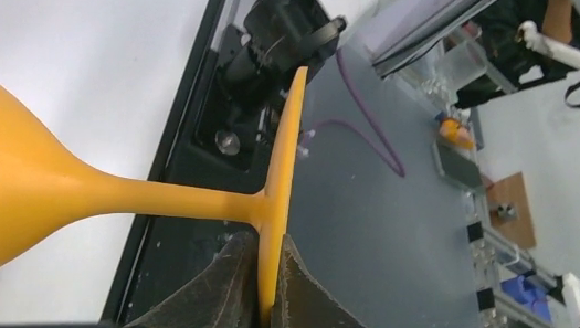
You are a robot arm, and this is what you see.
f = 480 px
the surface at 367,250 depth from viewpoint (cm): 58.7
larger camera distance the surface at 345,200 or the surface at 196,180: surface at 345,200
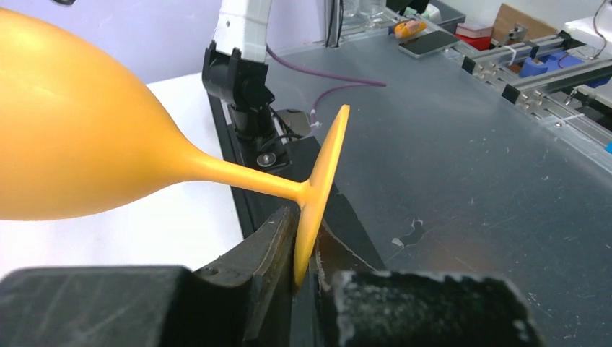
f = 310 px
the surface at 388,204 depth from viewpoint (cm): 42.9
larger camera distance the surface at 592,200 or the surface at 51,158: surface at 592,200
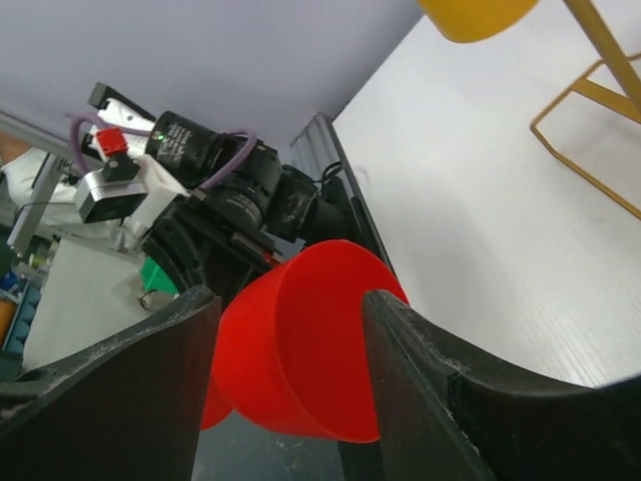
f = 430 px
the surface at 505,365 depth from viewpoint (cm): 8.0
larger camera distance the surface at 560,239 or the surface at 239,100: surface at 239,100
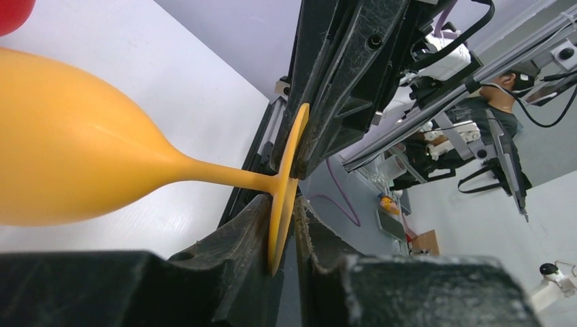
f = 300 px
the surface at 121,172 depth from viewpoint (cm): 11.5
larger camera distance the surface at 293,35 or the surface at 377,261: surface at 293,35
